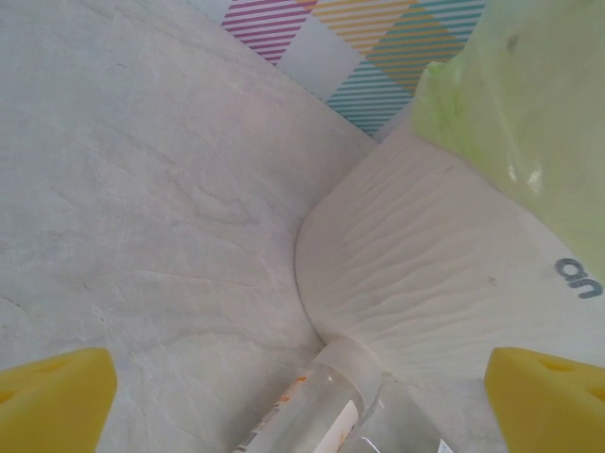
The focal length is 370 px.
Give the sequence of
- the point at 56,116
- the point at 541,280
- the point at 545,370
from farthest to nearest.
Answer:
1. the point at 56,116
2. the point at 541,280
3. the point at 545,370

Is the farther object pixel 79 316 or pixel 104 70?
pixel 104 70

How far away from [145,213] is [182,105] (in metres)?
0.14

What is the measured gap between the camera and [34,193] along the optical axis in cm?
27.8

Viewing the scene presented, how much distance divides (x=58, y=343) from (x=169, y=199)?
0.14 metres

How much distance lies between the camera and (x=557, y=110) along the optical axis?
16.4cm

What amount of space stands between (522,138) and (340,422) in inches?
8.80

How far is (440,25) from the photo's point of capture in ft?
1.40

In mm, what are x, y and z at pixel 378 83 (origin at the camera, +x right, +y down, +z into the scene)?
(110, -194, 498)

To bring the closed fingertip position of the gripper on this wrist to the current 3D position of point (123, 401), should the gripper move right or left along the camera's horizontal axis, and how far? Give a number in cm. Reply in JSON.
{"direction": "left", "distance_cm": 12.1}

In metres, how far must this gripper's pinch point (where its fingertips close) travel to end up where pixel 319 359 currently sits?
0.23

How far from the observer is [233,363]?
30.5cm

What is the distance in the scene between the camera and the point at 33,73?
31.6 centimetres

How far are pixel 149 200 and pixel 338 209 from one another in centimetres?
16.6

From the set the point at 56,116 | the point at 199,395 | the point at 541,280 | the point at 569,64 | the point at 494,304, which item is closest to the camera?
the point at 569,64

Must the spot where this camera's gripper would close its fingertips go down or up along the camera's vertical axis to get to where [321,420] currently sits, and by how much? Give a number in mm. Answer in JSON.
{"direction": "down", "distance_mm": 104}

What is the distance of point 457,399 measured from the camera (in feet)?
1.39

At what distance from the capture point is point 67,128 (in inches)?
12.31

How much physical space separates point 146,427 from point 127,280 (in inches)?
4.21

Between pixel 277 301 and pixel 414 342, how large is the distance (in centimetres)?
13.2

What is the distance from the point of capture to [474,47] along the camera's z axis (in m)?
0.21

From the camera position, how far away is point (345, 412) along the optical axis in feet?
0.91

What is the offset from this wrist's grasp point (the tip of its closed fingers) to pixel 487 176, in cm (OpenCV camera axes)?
(9.9, -6.2, 10.2)

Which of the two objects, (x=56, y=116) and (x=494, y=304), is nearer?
(x=494, y=304)

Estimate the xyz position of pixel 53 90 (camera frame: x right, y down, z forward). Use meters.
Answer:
(-0.212, -0.120, 0.320)

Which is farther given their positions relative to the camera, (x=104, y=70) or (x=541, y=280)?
(x=104, y=70)

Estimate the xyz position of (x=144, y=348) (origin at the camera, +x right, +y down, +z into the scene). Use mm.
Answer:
(-114, 90, 275)
